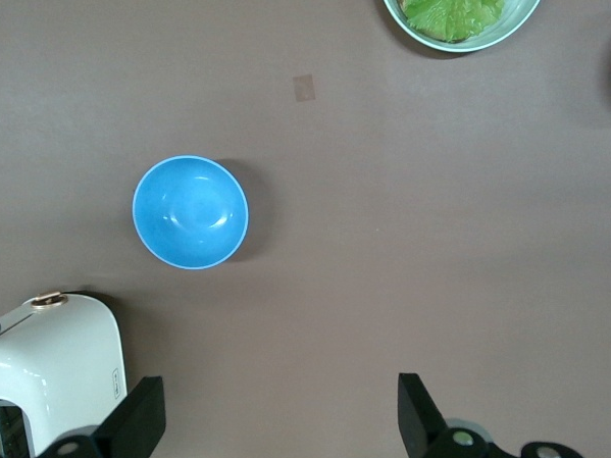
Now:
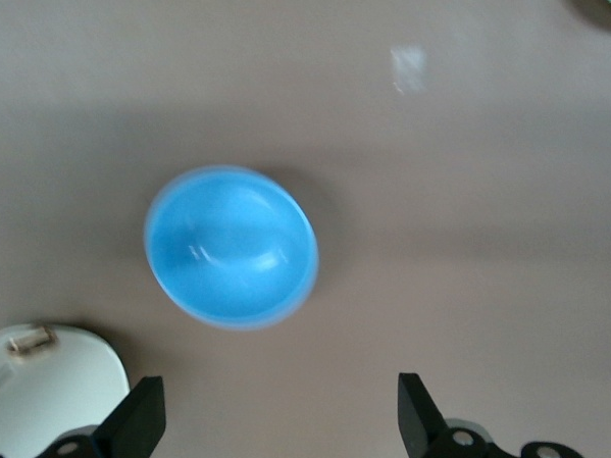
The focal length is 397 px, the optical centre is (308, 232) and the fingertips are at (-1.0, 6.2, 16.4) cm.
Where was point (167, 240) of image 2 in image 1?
[148, 212]
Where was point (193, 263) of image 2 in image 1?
[167, 229]
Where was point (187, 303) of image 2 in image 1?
[165, 258]
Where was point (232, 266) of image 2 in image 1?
[195, 230]
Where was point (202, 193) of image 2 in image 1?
[170, 175]
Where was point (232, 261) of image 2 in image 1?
[194, 226]
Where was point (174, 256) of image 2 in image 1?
[154, 224]
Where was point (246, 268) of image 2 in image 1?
[204, 231]
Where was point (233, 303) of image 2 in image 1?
[197, 257]
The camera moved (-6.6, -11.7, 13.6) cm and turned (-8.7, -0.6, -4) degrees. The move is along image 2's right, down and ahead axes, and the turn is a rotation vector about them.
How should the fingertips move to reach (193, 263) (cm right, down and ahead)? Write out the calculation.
Same point in image 1: (167, 229)
Lens distortion: small
Without the rotation = (167, 229) rotated by (8.7, 0.6, 4) degrees = (172, 158)
Disparity in y = 158 − 263 = -105 px
Pixels from centre = 158 − 232 = -74 px
Depth = (focal length × move down − pixels from centre × move ahead) ÷ disparity = (397 × (-11.7) − (-74) × 13.6) ÷ (-105) = (-4644.9 − (-1006.4)) ÷ (-105) = -3638.5 ÷ (-105) = 34.7 cm
Right of the camera = (x − centre x) × depth ÷ focal length = (193 − 308) × 34.7 ÷ 397 = -10.1 cm
Down from the camera = (y − centre y) × depth ÷ focal length = (263 − 232) × 34.7 ÷ 397 = 2.7 cm
Offset = (right, down, depth) − fingertips = (-10.1, 2.7, 34.7) − (-1.0, 6.2, 16.4) = (-9.1, -3.5, 18.3) cm
Between the fingers? no
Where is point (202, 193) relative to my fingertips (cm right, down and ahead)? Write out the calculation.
Same point in image 1: (170, 175)
Lens distortion: small
Without the rotation = (170, 175) rotated by (8.7, 0.6, 4) degrees = (176, 102)
Disparity in y = 102 − 193 = -91 px
Pixels from centre = 102 − 232 = -130 px
Depth = (focal length × move down − pixels from centre × move ahead) ÷ disparity = (397 × (-11.7) − (-130) × 13.6) ÷ (-91) = (-4644.9 − (-1768)) ÷ (-91) = -2876.9 ÷ (-91) = 31.6 cm
Right of the camera = (x − centre x) × depth ÷ focal length = (202 − 308) × 31.6 ÷ 397 = -8.4 cm
Down from the camera = (y − centre y) × depth ÷ focal length = (193 − 232) × 31.6 ÷ 397 = -3.1 cm
Offset = (right, down, depth) − fingertips = (-8.4, -3.1, 31.6) − (-1.0, 6.2, 16.4) = (-7.4, -9.3, 15.2) cm
Between the fingers? no
